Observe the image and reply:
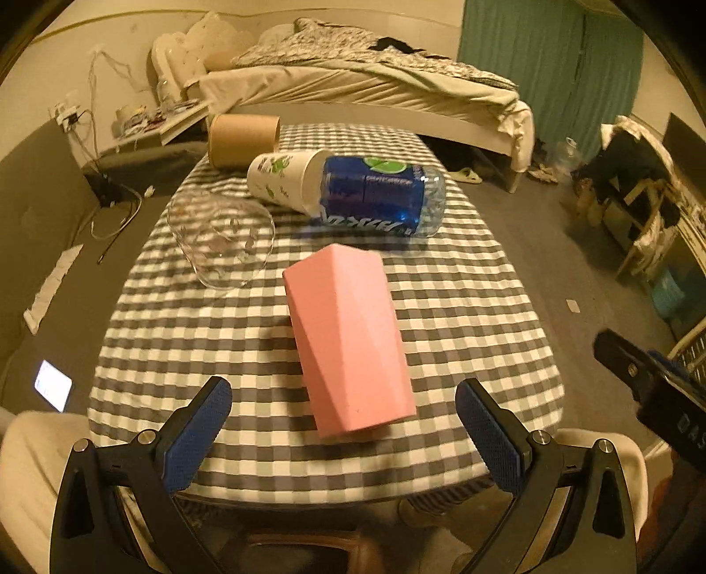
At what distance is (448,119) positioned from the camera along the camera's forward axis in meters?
1.104

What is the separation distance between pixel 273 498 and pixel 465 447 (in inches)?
4.80

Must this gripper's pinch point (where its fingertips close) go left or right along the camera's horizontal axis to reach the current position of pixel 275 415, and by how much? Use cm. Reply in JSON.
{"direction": "left", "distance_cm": 4.1}

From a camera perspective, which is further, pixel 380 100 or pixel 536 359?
pixel 380 100

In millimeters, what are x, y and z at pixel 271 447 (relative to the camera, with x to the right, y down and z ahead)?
(-42, 86, 141)

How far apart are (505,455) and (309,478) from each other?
0.363ft

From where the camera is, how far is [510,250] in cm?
105.2

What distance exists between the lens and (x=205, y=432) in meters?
0.082

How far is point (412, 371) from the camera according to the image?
17.6cm

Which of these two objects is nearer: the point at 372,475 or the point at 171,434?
the point at 171,434

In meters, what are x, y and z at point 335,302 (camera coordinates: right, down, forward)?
(-0.003, 0.000, 0.135)

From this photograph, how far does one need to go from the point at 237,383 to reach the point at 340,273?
3.93 inches

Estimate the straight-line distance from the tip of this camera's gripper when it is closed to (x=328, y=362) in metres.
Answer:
0.010

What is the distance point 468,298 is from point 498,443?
6.42 inches

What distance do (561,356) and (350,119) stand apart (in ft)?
4.659

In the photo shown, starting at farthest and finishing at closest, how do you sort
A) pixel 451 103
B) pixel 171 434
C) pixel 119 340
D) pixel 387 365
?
pixel 451 103 → pixel 119 340 → pixel 387 365 → pixel 171 434

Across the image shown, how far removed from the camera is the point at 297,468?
13.5 centimetres

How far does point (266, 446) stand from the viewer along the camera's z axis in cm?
14.2

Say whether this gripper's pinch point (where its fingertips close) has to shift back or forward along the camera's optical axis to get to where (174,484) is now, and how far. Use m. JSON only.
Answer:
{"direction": "back", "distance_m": 0.076}

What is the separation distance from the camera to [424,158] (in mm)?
382

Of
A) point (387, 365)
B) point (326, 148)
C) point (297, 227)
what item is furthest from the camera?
point (326, 148)

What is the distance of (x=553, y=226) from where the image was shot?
1250mm

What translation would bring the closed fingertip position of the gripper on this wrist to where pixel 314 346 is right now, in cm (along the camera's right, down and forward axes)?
(-1.3, -1.3, 0.2)

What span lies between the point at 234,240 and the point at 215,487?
21.1 centimetres

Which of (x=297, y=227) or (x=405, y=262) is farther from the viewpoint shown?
(x=297, y=227)

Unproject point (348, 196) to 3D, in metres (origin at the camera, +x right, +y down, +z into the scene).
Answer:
(0.005, -0.090, 0.217)

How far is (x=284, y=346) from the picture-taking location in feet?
0.603
